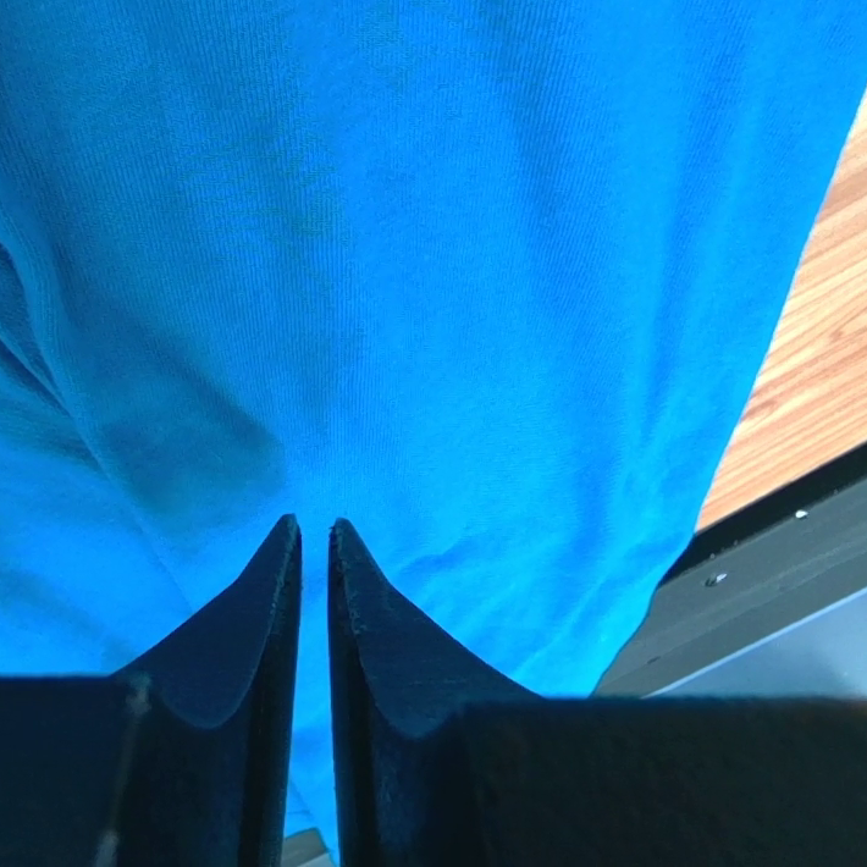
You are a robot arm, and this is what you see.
does the cloth located at 352,263 fall within 8.3 centimetres of gripper tips -> yes
